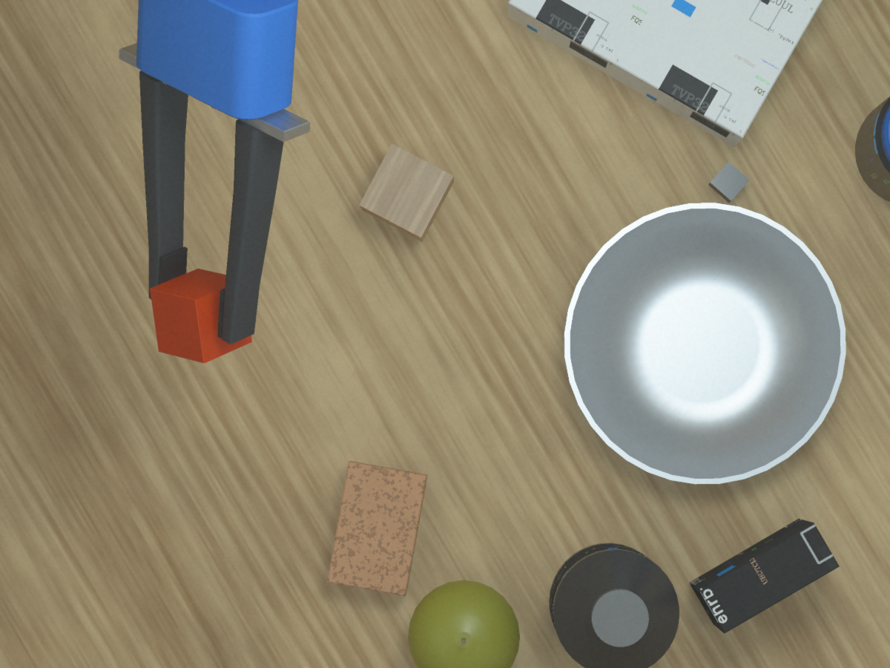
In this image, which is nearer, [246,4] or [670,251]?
[246,4]

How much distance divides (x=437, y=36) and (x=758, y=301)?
0.789 feet

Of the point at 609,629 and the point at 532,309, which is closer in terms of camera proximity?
the point at 609,629

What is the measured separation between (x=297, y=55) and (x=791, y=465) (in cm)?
37.2

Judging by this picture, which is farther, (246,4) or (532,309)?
(532,309)

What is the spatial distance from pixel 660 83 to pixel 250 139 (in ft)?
1.075

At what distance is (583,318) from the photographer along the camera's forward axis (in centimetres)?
174.9

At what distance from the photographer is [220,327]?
1.541 metres

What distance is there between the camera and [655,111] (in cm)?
177.6

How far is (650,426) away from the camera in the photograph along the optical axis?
5.773 ft

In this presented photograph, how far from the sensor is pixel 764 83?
1.717m

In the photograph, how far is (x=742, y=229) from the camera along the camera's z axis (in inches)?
68.93

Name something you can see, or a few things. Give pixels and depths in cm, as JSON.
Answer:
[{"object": "bowl", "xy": [704, 343], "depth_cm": 176.8}, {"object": "box", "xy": [377, 528], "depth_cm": 174.5}]

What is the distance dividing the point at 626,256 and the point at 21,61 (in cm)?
36.9

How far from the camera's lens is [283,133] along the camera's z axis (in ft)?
4.792

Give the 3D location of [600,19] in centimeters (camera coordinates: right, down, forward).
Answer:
(8.7, -17.6, 172.0)

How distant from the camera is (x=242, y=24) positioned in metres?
1.442

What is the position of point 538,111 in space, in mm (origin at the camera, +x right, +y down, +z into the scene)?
(54, -129, 1777)
